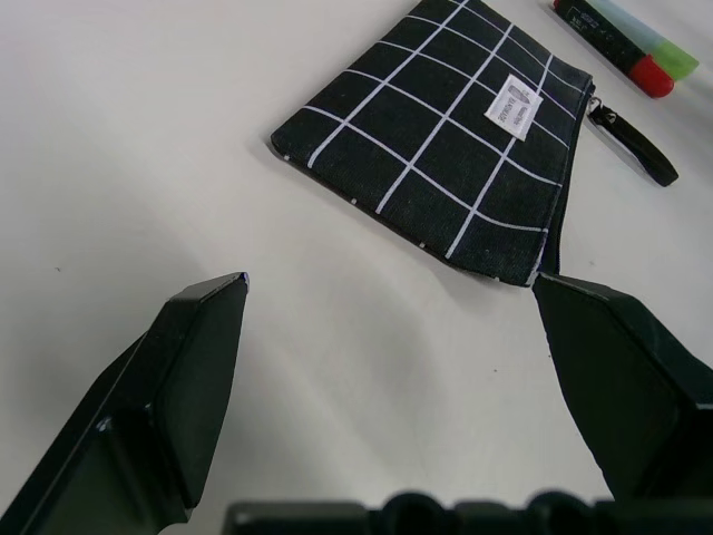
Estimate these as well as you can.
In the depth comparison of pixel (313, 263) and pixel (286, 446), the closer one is pixel (286, 446).
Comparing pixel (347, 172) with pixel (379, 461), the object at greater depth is pixel (347, 172).
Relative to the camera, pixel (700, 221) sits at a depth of 28.9cm.
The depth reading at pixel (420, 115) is 21.3cm.
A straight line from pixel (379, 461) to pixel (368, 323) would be 4.8cm long.
